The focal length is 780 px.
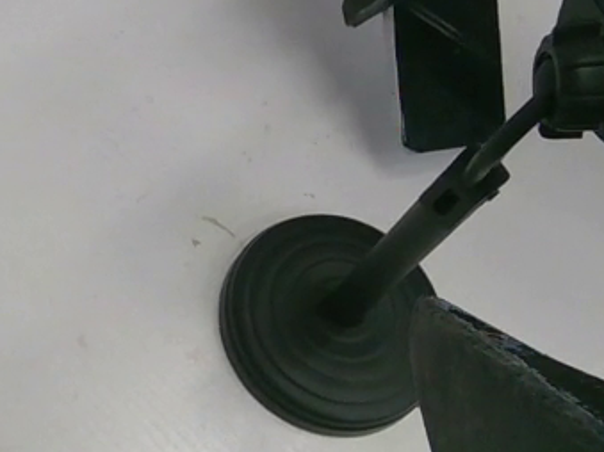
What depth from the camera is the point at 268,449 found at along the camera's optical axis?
0.35 meters

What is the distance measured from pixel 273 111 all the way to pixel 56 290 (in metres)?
0.16

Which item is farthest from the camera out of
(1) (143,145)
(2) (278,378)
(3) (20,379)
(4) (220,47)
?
(4) (220,47)

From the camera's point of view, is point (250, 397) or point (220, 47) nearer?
point (250, 397)

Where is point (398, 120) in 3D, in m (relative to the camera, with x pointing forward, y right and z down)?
(0.465, 0.054, -0.062)

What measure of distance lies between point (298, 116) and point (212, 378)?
16.3cm

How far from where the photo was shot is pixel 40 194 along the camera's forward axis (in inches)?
14.79

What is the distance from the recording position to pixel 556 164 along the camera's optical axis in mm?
485

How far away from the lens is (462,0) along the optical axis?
1.336 ft

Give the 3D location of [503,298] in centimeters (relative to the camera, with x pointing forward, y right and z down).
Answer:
(42.9, 10.5, 3.8)

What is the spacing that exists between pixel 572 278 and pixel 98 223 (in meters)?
0.26

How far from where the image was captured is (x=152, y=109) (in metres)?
0.42

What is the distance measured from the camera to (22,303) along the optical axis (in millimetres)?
348

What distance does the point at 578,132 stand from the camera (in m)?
0.22

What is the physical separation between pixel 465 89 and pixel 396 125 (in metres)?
0.06

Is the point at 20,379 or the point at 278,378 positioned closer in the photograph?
the point at 20,379

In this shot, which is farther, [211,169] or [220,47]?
[220,47]

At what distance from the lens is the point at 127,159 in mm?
400

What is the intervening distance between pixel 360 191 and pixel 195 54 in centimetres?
12.4

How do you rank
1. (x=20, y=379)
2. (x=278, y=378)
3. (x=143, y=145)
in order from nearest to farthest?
1. (x=20, y=379)
2. (x=278, y=378)
3. (x=143, y=145)

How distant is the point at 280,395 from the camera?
35.6cm

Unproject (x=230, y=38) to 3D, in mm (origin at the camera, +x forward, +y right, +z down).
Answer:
(458, -44, -112)

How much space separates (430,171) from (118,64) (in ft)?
0.61
